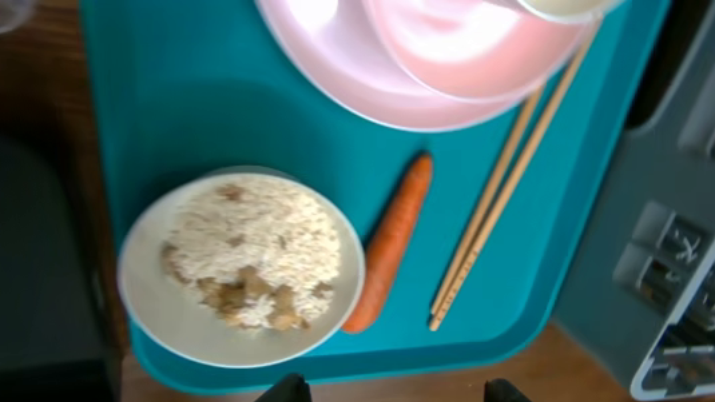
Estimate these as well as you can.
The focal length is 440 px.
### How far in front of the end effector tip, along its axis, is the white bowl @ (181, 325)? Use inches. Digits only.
4.9

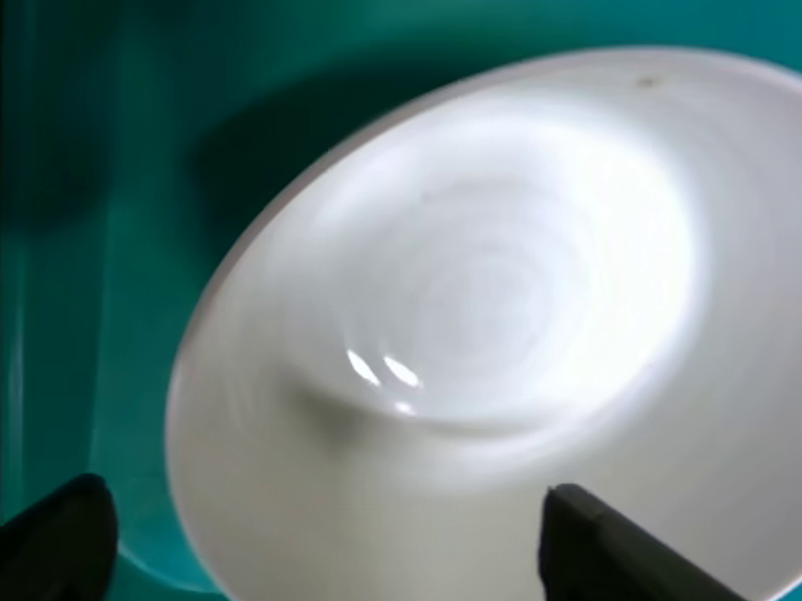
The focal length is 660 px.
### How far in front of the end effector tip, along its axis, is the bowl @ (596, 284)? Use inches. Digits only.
2.1

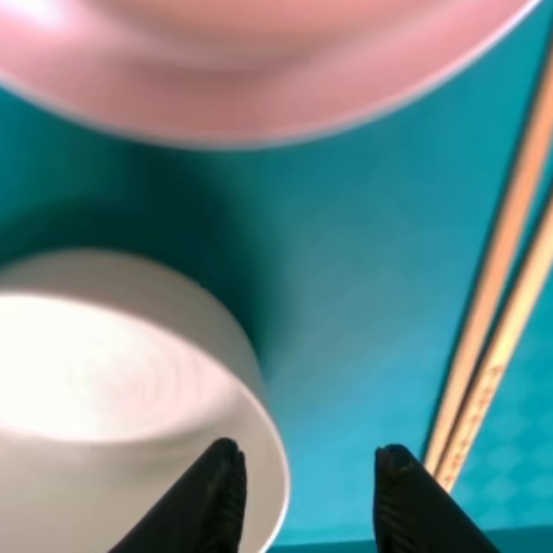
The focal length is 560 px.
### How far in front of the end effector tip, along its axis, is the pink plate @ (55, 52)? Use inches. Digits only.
2.7

